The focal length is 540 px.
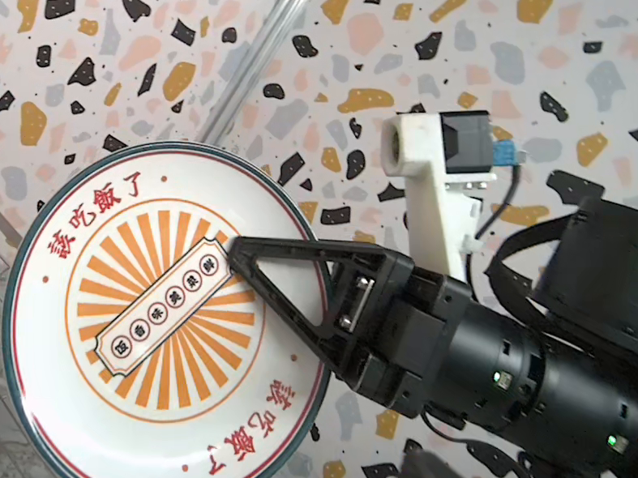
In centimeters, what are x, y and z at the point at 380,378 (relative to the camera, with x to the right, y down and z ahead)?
(2.4, 6.1, 29.2)

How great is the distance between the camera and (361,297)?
31.5 cm

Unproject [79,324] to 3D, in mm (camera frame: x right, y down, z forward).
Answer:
(-124, 44, 269)

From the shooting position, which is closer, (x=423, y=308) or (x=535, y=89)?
(x=423, y=308)

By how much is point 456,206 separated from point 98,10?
1.639 feet

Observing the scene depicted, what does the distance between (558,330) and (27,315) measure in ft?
0.90

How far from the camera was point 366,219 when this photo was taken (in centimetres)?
87.7

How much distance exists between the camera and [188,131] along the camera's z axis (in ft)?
2.94

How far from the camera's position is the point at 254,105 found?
3.039 ft

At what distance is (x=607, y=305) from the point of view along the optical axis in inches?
12.83

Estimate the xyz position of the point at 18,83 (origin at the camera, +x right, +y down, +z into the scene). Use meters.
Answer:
(-0.348, -0.171, 0.565)

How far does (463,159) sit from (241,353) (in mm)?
151

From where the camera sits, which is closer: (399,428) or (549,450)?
(549,450)

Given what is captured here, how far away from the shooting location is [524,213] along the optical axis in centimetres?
83.1

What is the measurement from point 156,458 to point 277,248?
12.2cm

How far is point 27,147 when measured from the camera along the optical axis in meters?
0.63

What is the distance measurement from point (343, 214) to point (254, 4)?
337mm

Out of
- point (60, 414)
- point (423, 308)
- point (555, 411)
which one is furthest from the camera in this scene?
point (555, 411)

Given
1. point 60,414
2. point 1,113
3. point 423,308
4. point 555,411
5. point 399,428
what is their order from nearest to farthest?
point 60,414 < point 423,308 < point 555,411 < point 1,113 < point 399,428

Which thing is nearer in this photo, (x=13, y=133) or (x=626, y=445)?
(x=626, y=445)

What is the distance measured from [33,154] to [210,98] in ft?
1.10

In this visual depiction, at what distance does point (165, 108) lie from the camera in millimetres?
813

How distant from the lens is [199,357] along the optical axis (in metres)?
0.30
